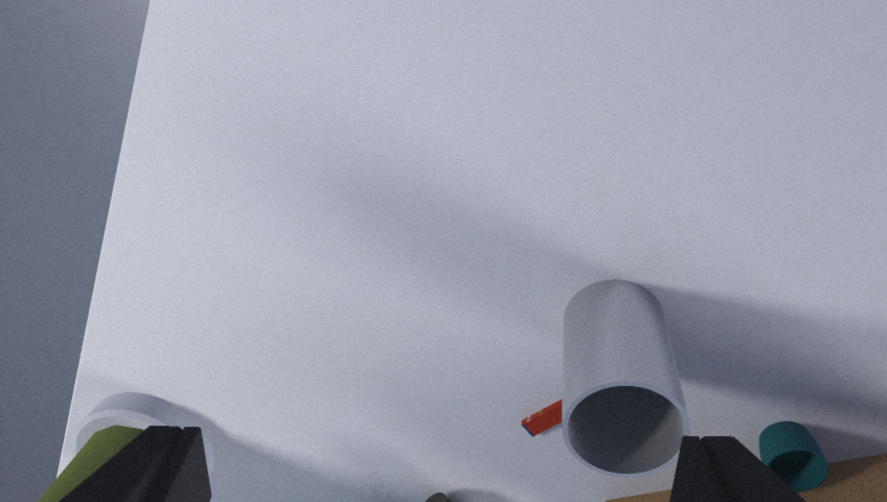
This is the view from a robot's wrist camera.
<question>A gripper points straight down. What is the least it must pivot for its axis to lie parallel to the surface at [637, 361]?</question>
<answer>0°</answer>
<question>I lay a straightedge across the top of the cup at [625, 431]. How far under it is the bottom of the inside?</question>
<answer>80 mm</answer>
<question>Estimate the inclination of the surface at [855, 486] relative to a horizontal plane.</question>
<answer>90°</answer>
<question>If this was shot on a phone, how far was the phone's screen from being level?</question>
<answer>29°</answer>
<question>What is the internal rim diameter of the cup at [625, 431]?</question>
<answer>50 mm</answer>
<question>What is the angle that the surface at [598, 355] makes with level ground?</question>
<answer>90°</answer>
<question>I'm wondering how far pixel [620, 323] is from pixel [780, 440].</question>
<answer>131 mm</answer>
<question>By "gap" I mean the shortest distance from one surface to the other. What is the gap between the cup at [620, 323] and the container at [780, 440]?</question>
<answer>82 mm</answer>
